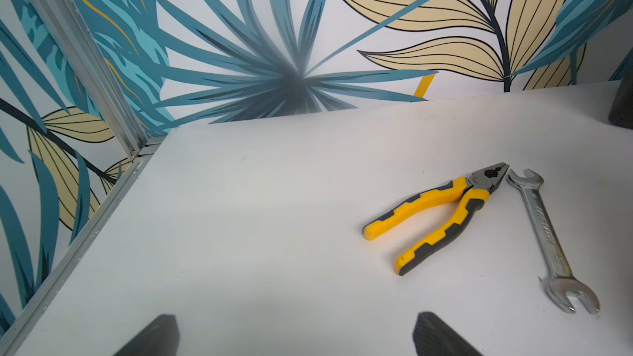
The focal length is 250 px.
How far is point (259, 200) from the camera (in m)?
0.289
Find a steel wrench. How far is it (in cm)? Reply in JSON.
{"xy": [563, 285], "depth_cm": 18.3}
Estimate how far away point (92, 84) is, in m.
0.382
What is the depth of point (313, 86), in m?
0.417
